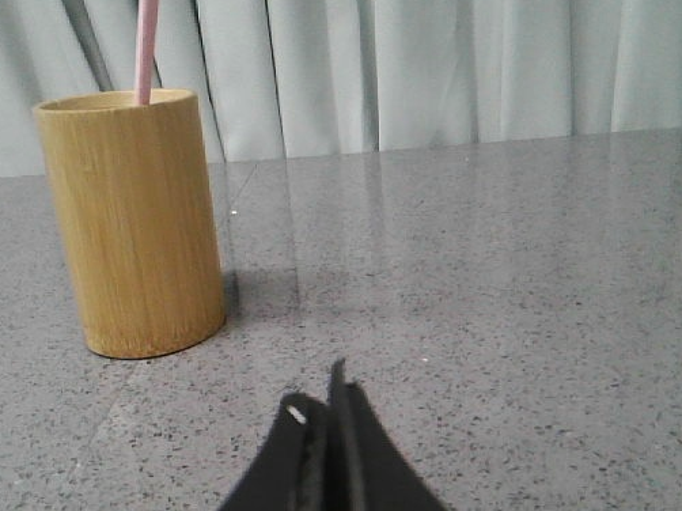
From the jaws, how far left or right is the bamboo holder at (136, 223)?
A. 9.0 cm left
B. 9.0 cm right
A
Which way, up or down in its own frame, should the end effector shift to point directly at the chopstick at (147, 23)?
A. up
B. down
A
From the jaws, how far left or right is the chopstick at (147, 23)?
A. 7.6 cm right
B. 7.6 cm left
B
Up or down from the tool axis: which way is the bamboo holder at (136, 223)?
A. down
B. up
A
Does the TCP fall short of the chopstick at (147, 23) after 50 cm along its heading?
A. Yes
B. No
B
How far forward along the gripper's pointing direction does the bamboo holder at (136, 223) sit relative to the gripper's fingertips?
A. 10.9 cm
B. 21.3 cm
B
